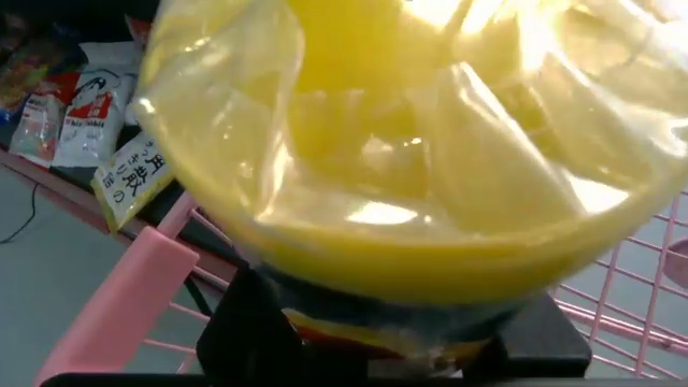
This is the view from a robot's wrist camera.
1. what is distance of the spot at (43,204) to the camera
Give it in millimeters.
Maybe 1246 millimeters.
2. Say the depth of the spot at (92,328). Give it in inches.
Close to 5.4 inches.
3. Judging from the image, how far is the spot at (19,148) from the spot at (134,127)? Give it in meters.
0.243 meters or so.
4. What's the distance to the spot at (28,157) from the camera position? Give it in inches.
Maybe 23.3 inches.
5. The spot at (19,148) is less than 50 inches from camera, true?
Yes
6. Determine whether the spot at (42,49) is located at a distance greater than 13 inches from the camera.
Yes
